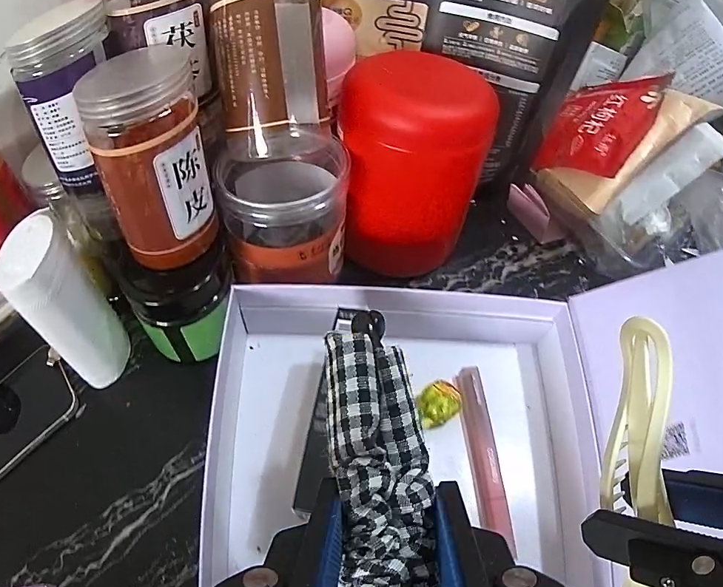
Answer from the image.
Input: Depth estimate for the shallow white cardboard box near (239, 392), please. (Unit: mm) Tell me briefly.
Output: Approximately 287mm.
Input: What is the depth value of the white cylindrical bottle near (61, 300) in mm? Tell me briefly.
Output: I'd estimate 216mm.
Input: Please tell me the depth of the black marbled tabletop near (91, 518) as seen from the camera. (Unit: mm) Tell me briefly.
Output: Depth: 233mm.
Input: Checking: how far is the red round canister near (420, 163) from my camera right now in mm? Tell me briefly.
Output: Around 260mm.
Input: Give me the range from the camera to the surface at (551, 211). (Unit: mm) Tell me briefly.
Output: About 379mm from the camera.
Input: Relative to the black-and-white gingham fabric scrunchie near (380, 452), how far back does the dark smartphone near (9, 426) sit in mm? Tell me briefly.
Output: Looks like 150mm.
